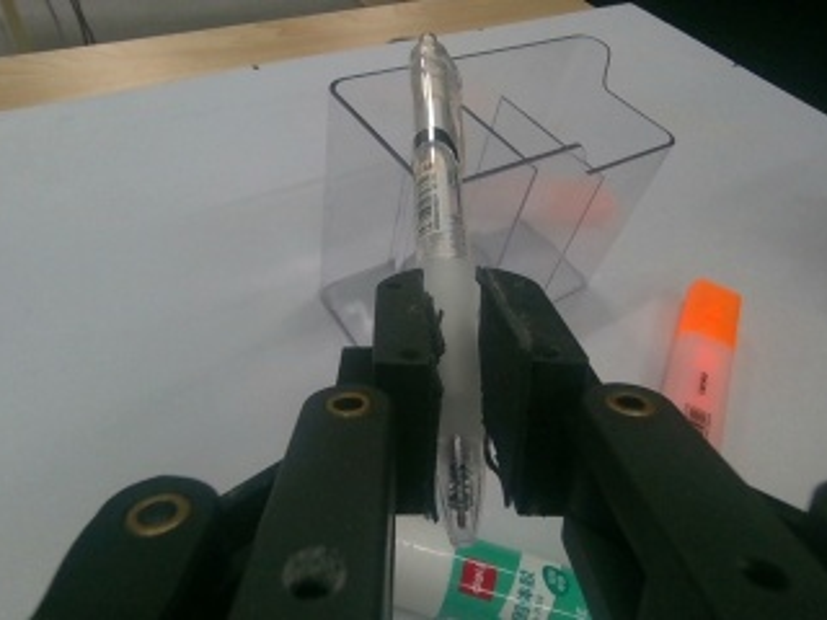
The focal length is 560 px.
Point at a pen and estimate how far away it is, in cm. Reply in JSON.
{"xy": [443, 257], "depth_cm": 10.8}
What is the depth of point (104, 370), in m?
0.217
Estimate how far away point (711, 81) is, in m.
0.468
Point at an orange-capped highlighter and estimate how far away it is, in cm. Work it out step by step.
Location: (704, 339)
Edges: (669, 358), (730, 366)
Size in the image = √((730 − 669)² + (366 − 358)²) = 62 px
Real size ≈ 2.6 cm
Distance = focal length × real size ÷ size in the image = 560 × 2.6 ÷ 62 = 23.5 cm
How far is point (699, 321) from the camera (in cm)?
25.8
